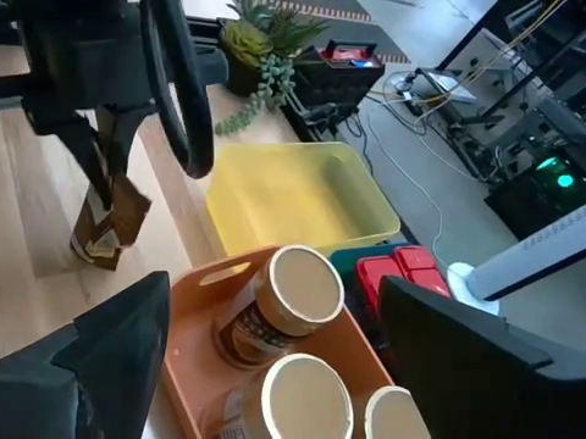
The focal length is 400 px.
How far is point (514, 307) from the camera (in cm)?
195.6
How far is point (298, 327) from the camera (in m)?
0.261
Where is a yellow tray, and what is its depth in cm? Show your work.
Position in the image: (293, 194)
Opposite edges: (206, 199), (383, 197)
Size in pixels = √((383 - 206)² + (199 - 197)²) = 177 px
Real size ≈ 20.2 cm
Depth = focal length · real size / size in pixels = 400 · 20.2 / 177 = 45.6 cm
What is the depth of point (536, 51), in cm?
289.1
